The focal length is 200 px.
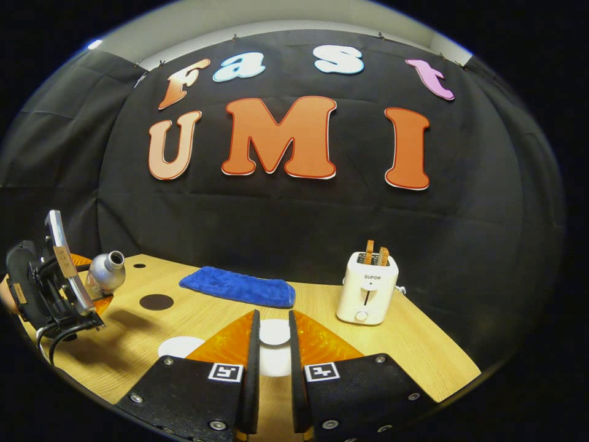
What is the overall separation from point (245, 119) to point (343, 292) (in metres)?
0.68

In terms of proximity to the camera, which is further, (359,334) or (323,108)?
(323,108)

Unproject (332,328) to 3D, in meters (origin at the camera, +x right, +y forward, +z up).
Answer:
(0.094, 0.385, -0.276)

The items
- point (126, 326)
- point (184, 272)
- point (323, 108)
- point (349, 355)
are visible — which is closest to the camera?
point (349, 355)

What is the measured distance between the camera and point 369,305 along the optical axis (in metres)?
0.37

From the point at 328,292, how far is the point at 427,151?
588 millimetres

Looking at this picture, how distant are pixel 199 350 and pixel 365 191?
0.56m

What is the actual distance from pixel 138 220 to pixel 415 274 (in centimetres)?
118.6

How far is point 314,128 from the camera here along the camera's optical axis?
0.55 m

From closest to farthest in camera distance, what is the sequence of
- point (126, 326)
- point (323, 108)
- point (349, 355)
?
point (349, 355) < point (126, 326) < point (323, 108)

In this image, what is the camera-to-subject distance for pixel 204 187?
0.65m

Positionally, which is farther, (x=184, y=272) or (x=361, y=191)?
(x=184, y=272)

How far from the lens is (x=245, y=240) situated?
0.65 meters

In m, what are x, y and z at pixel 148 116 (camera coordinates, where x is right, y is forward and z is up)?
(-0.757, 0.689, 0.653)

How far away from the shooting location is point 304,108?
544 mm

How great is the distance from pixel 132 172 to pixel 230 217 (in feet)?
2.13

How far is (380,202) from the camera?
539 millimetres

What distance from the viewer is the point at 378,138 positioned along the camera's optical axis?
49.9cm

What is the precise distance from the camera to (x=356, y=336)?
343 millimetres

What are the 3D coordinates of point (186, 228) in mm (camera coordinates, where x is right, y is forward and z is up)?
(-416, 681, -29)

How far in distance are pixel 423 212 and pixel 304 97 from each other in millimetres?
560

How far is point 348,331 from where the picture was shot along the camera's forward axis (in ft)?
1.20

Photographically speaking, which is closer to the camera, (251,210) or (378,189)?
(378,189)
